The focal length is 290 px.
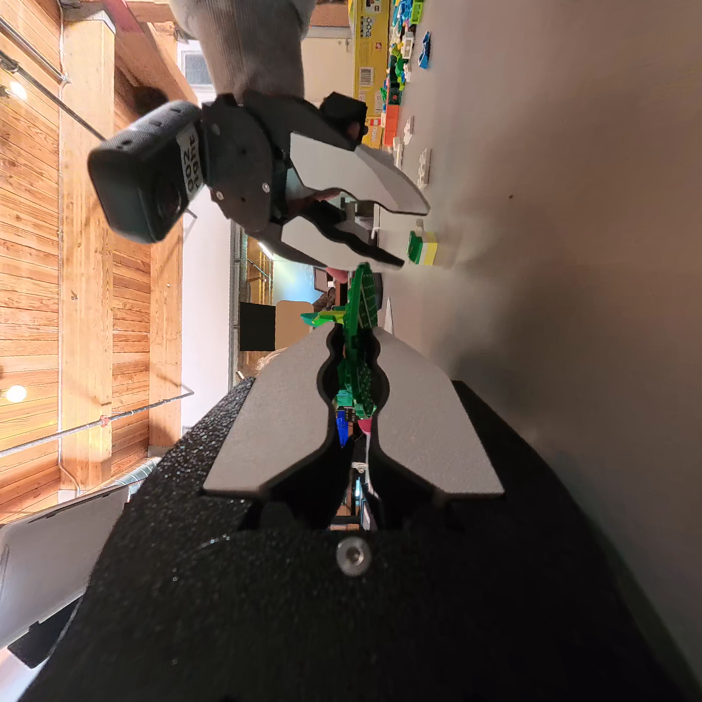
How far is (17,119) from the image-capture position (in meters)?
2.341

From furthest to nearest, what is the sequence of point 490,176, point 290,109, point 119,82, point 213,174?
1. point 119,82
2. point 213,174
3. point 290,109
4. point 490,176

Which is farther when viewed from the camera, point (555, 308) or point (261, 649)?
point (555, 308)

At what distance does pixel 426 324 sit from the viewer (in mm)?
212

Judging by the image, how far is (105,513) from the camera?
2.312 ft

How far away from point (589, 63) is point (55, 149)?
4.138 m

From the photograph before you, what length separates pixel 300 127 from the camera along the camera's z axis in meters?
0.170

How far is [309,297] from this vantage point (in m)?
4.096

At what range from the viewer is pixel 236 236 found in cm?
413.5

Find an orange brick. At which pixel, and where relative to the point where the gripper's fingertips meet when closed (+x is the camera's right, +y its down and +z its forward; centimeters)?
[391, 129], offset (5.4, -29.1, 25.6)

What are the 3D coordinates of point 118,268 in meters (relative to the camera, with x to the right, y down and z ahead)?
(-2.679, -0.945, 3.391)

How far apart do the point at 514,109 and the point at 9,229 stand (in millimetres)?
3617

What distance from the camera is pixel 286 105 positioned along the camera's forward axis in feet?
0.543

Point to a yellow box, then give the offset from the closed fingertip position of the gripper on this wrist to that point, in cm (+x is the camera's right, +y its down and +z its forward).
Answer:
(370, 57), offset (3.5, -51.7, 38.4)

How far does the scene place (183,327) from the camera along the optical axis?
405.1cm

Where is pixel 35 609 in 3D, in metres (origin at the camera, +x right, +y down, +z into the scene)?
(-0.597, 0.489, 0.557)

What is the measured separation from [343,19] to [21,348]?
4087 mm

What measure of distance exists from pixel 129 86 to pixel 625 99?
17.507 ft

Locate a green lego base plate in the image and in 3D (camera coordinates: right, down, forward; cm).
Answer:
[361,323], at (0.4, -1.2, 13.2)

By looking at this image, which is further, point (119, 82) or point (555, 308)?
point (119, 82)
